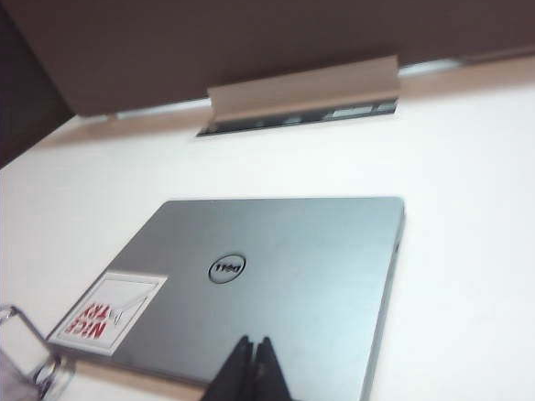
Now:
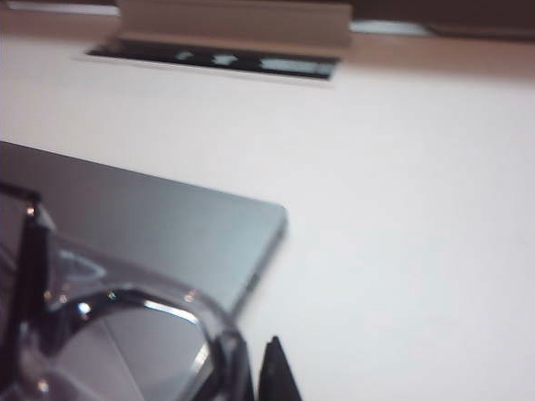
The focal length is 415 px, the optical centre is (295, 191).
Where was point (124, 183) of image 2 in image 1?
[276, 207]
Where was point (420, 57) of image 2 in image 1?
[461, 82]
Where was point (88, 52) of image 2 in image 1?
[197, 135]
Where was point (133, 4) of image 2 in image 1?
[220, 93]
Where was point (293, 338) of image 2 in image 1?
[437, 274]
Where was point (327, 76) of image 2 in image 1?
[394, 110]
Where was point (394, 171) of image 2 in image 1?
[471, 162]
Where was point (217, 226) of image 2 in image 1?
[356, 218]
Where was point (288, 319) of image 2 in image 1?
[428, 265]
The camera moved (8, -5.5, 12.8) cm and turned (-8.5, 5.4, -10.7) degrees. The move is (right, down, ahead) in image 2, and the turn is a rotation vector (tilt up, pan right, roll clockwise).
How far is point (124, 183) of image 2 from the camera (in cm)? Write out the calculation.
Match in image 1: (276, 207)
Lens distortion: small
With the camera's turn undone = (276, 207) rotated by (8.5, -5.4, 10.7) degrees = (240, 138)
Shift in x = 240 - 124 = 116 px
Pixels from centre = 240 - 295 = -55 px
Depth = (focal length · move right - pixels from centre · move ahead) / shift = (415 · 8 - (-55) · 12.8) / 116 = (3320 - (-704)) / 116 = 4024 / 116 = 34.7 cm
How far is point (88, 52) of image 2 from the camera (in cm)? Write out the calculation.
Match in image 1: (197, 135)
Lens distortion: small
With the camera's turn undone = (197, 135) rotated by (8.5, -5.4, 10.7) degrees = (169, 46)
Shift in x = 169 - 88 = 81 px
Pixels from centre = 169 - 295 = -126 px
Depth = (focal length · move right - pixels from centre · move ahead) / shift = (415 · 8 - (-126) · 12.8) / 81 = (3320 - (-1612.8)) / 81 = 4932.8 / 81 = 60.9 cm
